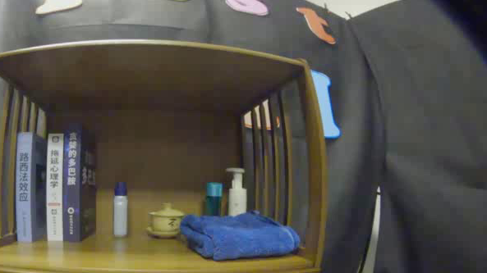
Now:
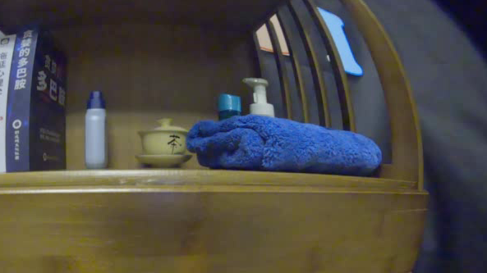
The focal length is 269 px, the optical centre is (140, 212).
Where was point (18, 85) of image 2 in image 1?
[70, 181]
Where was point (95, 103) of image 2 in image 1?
[120, 191]
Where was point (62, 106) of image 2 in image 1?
[95, 185]
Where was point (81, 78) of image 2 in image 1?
[107, 157]
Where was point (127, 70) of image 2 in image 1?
[142, 154]
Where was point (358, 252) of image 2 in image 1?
out of view
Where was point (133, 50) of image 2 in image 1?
[146, 137]
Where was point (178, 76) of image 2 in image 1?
[179, 160]
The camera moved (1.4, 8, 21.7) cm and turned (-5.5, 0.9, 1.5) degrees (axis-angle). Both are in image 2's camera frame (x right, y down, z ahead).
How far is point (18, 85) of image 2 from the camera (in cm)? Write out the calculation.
Same point in image 1: (70, 181)
Lens distortion: too large to triangulate
Depth by eye ≈ 30.1 cm
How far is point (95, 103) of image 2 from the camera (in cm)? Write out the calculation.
Same point in image 1: (120, 191)
Lens distortion: too large to triangulate
Depth by eye ≈ 37.4 cm
